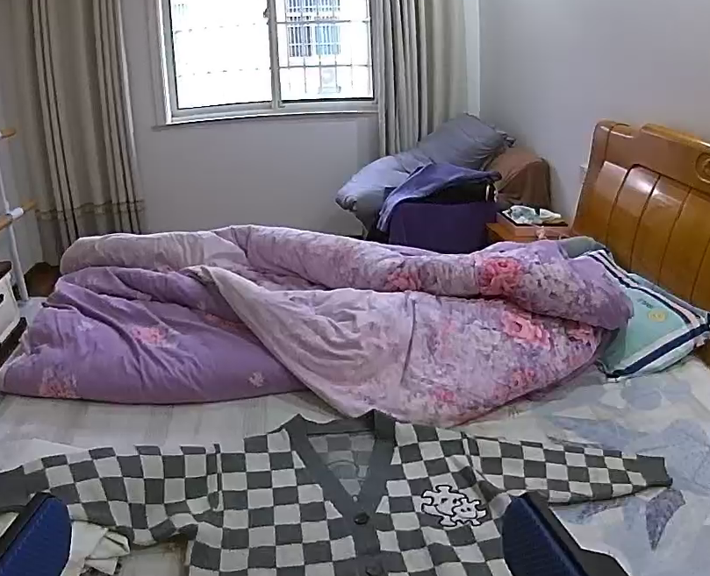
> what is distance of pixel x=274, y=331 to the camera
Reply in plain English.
Depth: 127cm.
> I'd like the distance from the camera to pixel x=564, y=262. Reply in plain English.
Somewhere near 129cm.
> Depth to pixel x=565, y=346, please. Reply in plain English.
It's about 124cm away.
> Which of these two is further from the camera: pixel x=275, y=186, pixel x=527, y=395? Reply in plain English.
Pixel x=275, y=186.
